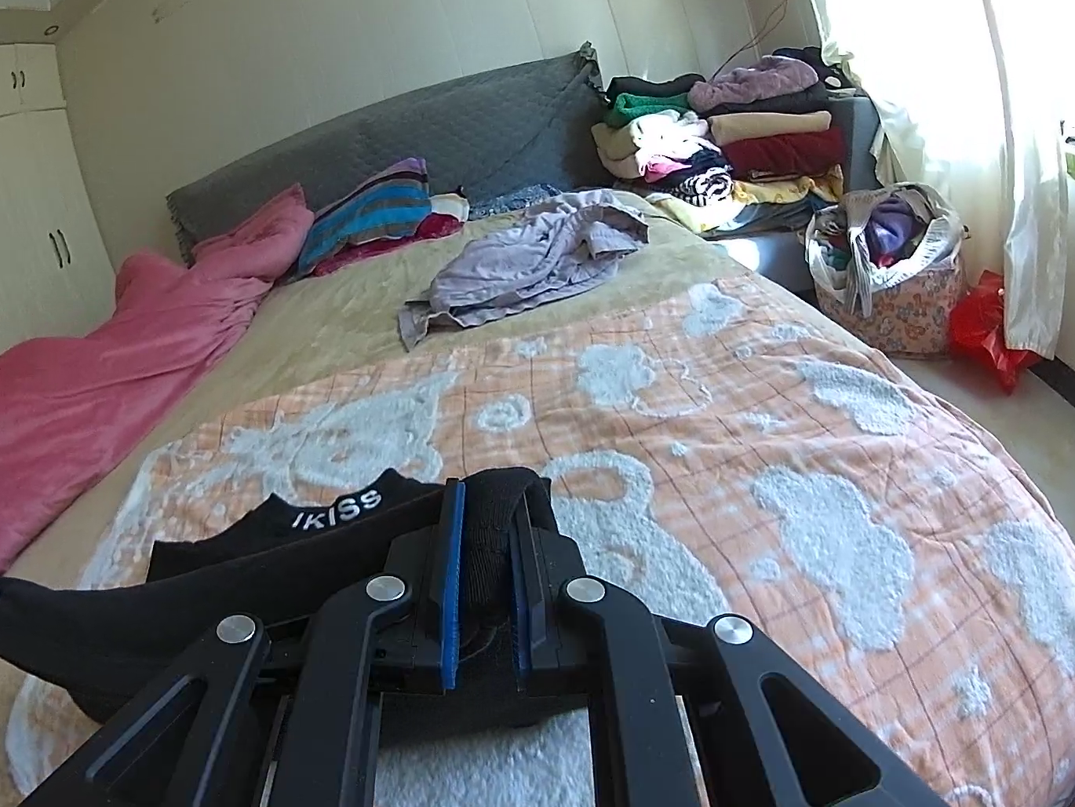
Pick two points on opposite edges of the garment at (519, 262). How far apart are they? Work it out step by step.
Physical size ≈ 50.1 cm
Edge pixels: (401, 307), (642, 217)
Apparent size = √((642 − 401)² + (307 − 217)²) = 257 px
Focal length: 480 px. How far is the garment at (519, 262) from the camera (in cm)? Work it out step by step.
Depth = focal length × physical size / apparent size = 480 × 50.1 / 257 = 93.6 cm
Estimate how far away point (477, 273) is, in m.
0.864
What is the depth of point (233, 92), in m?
1.936
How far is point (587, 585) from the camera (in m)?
0.076
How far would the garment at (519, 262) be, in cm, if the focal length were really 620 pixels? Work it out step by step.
Depth = focal length × physical size / apparent size = 620 × 50.1 / 257 = 120.9 cm
